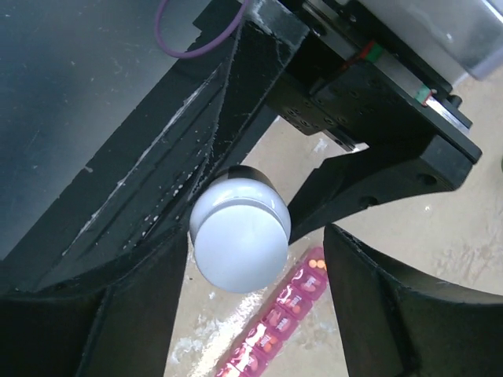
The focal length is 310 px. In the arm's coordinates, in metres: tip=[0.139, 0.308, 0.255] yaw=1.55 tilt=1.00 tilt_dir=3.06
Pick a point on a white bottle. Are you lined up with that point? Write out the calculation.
White bottle: pixel (240, 217)
Going straight down, the gripper lands at: (254, 230)
Offset right in the picture ~ -0.008 m
Offset up in the picture ~ 0.005 m
Picture right, in the arm's axes = (cos(yaw), sin(yaw)) = (cos(1.55), sin(1.55)) = (0.021, 1.000)
Picture up, in the arm's axes = (-sin(yaw), cos(yaw)) = (-1.000, 0.021)
Move = offset right * picture right + offset up * picture up = -0.008 * (0.021, 1.000) + 0.005 * (-1.000, 0.021) = (-0.005, -0.008) m
Goal = tip + move = (0.139, 0.308) + (-0.005, -0.008) = (0.134, 0.300) m
Length of the move = sqrt((-0.005)**2 + (-0.008)**2) = 0.009 m
Lined up (within 0.02 m)? 0.009 < 0.02, so yes
